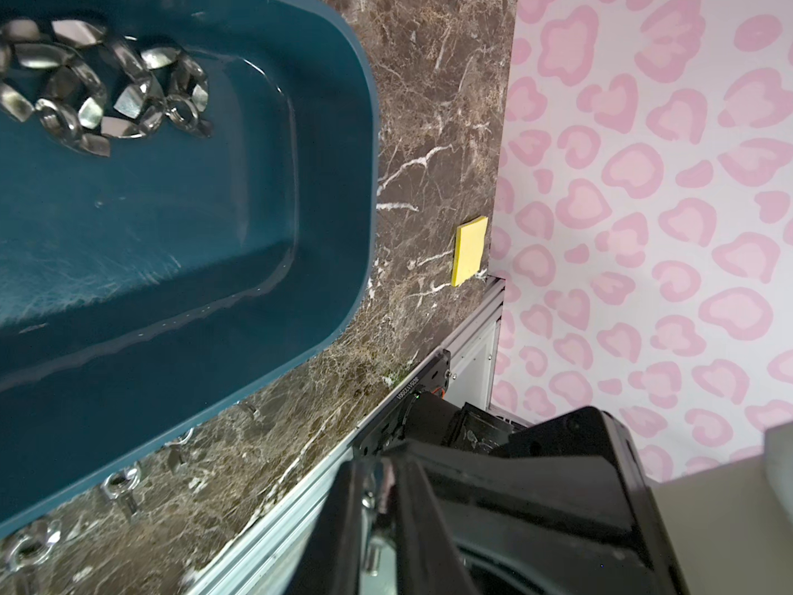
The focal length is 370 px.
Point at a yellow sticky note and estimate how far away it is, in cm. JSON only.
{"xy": [471, 231], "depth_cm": 49.4}
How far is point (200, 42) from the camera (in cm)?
18.1
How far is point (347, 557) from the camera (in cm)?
6.4
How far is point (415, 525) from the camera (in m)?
0.070
